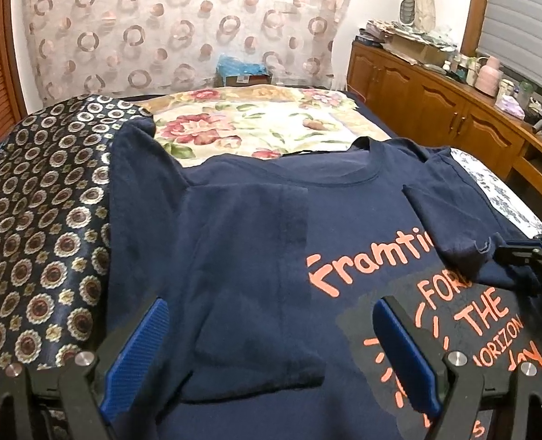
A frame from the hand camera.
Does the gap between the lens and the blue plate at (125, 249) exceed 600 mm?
No blue plate in view.
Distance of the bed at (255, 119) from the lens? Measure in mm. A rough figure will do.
1031 mm.
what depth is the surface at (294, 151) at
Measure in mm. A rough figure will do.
857 mm.
